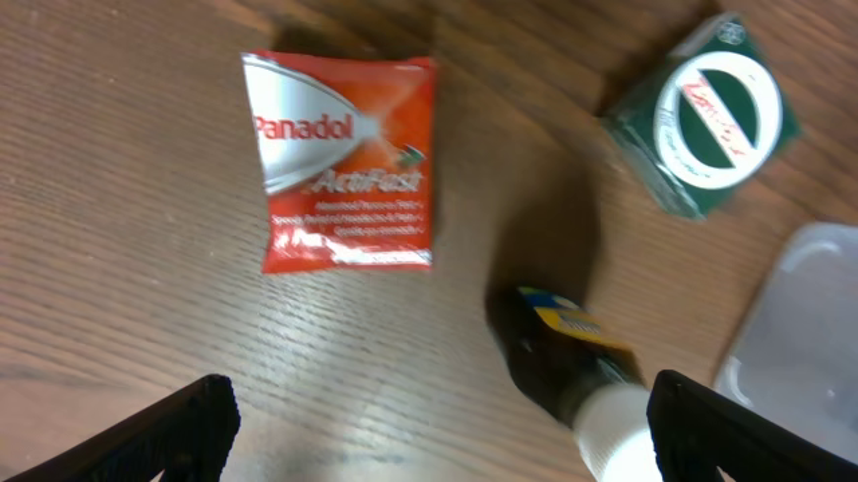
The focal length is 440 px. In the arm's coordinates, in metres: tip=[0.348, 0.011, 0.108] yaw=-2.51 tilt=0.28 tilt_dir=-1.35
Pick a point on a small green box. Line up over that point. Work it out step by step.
Small green box: at (701, 122)
Spot straight below the gripper: (405, 278)
Offset right in the picture ≈ 0.130 m
Offset up in the picture ≈ 0.067 m
Picture right, in the arm's axes = (cos(yaw), sin(yaw)) = (cos(-2.51), sin(-2.51)) = (-0.807, -0.590)
Picture up, in the arm's axes = (-sin(yaw), cos(yaw)) = (0.590, -0.807)
Move = offset right * picture right + offset up * picture up = 0.130 * (-0.807, -0.590) + 0.067 * (0.590, -0.807) = (-0.065, -0.131) m
Target = tip + move = (0.348, 0.011) + (-0.065, -0.131) = (0.283, -0.120) m
Length of the move = sqrt((-0.065)^2 + (-0.131)^2) = 0.146 m
Lined up to begin with (within 0.02 m)? 0.146 >= 0.02, so no
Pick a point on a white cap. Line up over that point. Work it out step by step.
White cap: at (611, 426)
Spot straight below the gripper: (405, 278)
Offset right in the picture ≈ 0.054 m
Offset up in the picture ≈ -0.022 m
Picture right, in the arm's axes = (cos(yaw), sin(yaw)) = (cos(-2.51), sin(-2.51)) = (-0.807, -0.590)
Picture up, in the arm's axes = (-sin(yaw), cos(yaw)) = (0.590, -0.807)
Move = offset right * picture right + offset up * picture up = 0.054 * (-0.807, -0.590) + (-0.022) * (0.590, -0.807) = (-0.057, -0.014) m
Target = tip + move = (0.348, 0.011) + (-0.057, -0.014) = (0.291, -0.003) m
Length of the move = sqrt((-0.057)^2 + (-0.014)^2) = 0.059 m
Lined up to begin with (within 0.02 m)? 0.059 >= 0.02, so no
